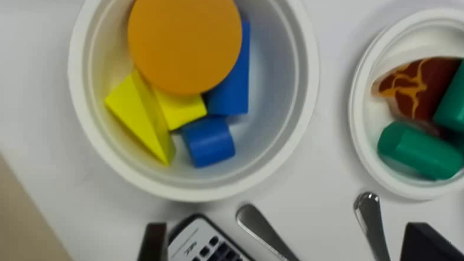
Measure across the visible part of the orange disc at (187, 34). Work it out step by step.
Real size ≈ 7.0 cm
Edges: (128, 34), (241, 34)
Size in the image = 241 − 128 = 113 px
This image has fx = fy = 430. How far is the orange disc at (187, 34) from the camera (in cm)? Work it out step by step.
Distance = focal length × real size / size in the image = 430 × 7.0 / 113 = 26.6 cm
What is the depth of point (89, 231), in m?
0.322
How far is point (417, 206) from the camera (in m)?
0.381
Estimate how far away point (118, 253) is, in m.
0.329
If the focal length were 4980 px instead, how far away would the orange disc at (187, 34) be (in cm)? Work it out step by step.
Distance = focal length × real size / size in the image = 4980 × 7.0 / 113 = 308.5 cm
